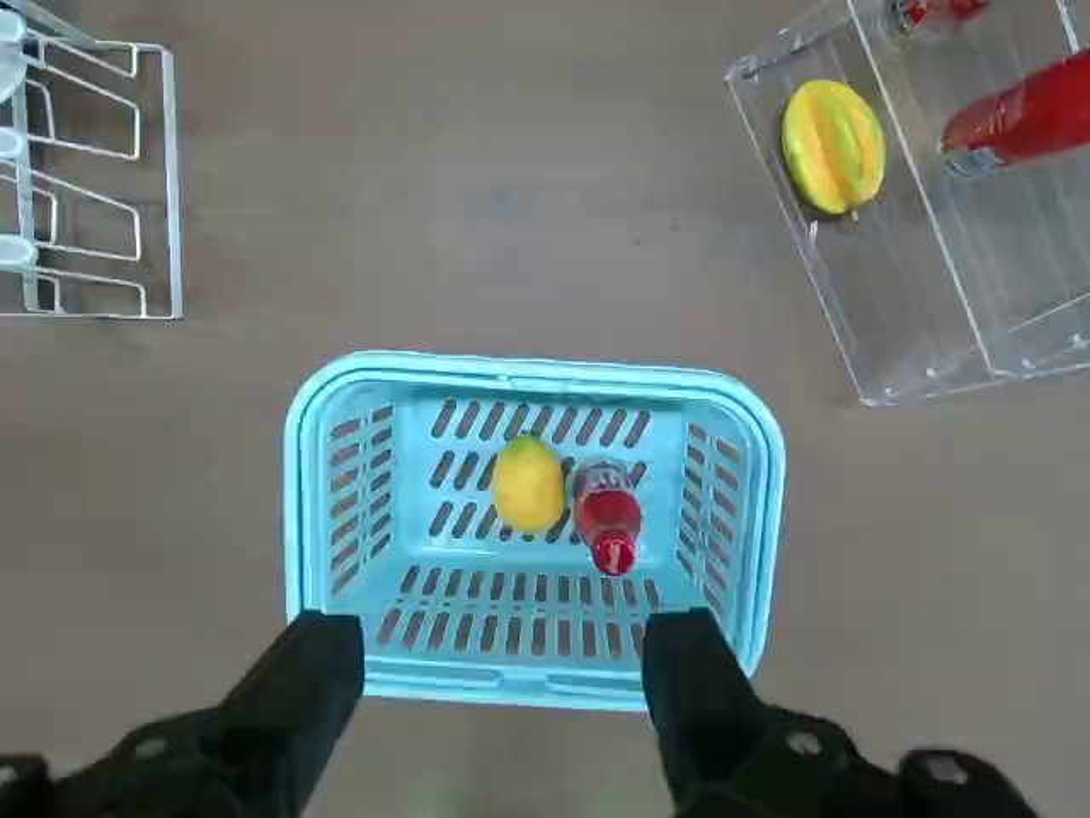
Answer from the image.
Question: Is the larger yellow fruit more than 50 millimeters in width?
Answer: Yes.

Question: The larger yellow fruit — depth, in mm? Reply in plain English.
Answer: The camera sees the larger yellow fruit at a depth of 501 millimeters.

